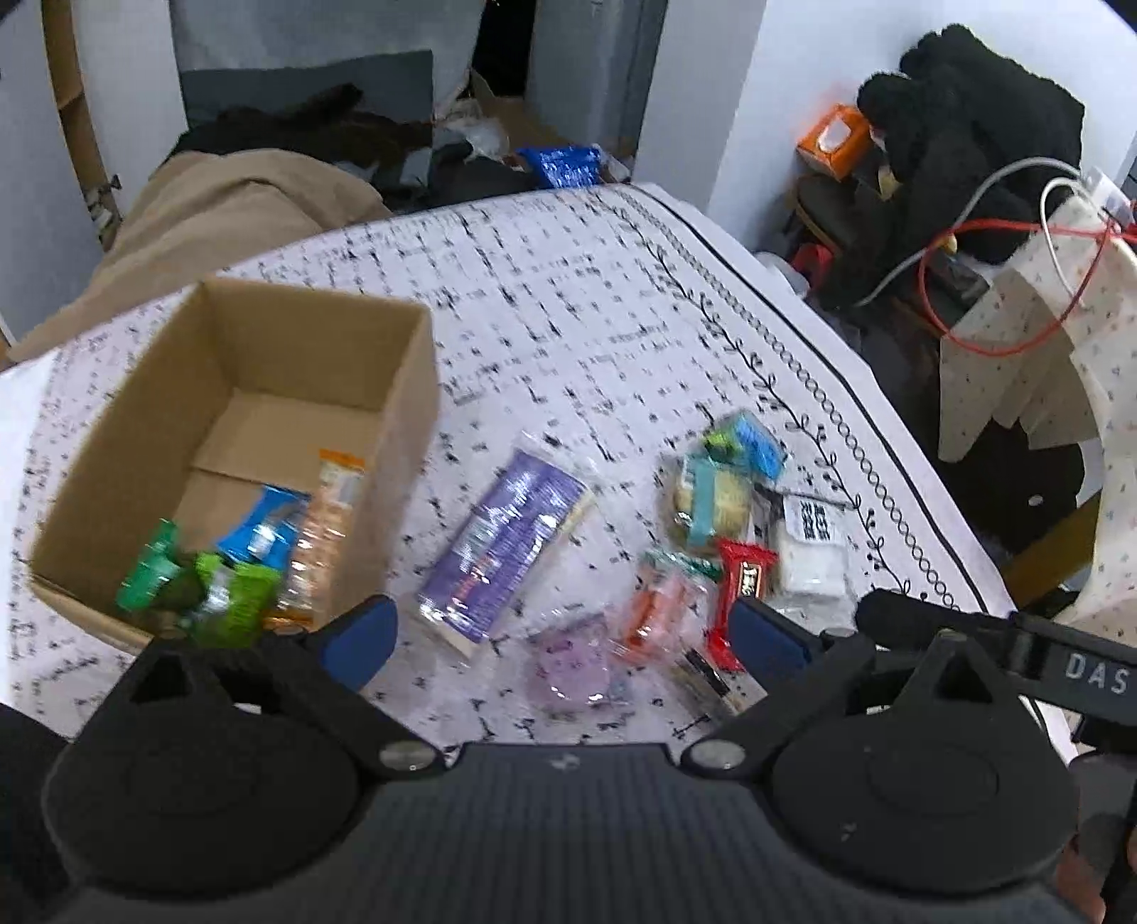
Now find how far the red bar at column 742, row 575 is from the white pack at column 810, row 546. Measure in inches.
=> About 2.1 in.
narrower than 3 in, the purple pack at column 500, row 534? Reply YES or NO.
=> YES
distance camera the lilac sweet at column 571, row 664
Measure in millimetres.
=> It's about 244 mm away.
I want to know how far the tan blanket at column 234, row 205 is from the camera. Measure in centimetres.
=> About 58.6 cm from the camera.
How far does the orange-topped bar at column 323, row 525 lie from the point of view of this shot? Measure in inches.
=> It's 10.0 in away.
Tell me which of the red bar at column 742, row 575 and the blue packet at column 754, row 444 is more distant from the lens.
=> That would be the blue packet.
